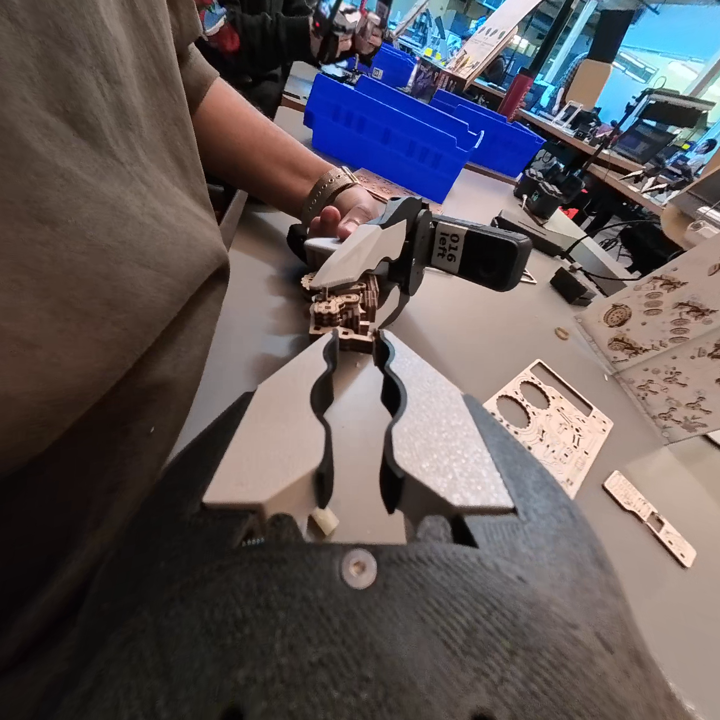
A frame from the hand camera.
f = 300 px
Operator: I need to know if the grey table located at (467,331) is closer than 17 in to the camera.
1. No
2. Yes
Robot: 2
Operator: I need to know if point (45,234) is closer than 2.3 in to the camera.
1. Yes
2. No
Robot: 2
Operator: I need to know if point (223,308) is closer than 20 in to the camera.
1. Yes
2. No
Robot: 1
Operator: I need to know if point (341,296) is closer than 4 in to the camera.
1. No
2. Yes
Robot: 1
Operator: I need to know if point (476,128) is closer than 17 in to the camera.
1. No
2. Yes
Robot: 1
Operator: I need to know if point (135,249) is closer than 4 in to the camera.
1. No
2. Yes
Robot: 1
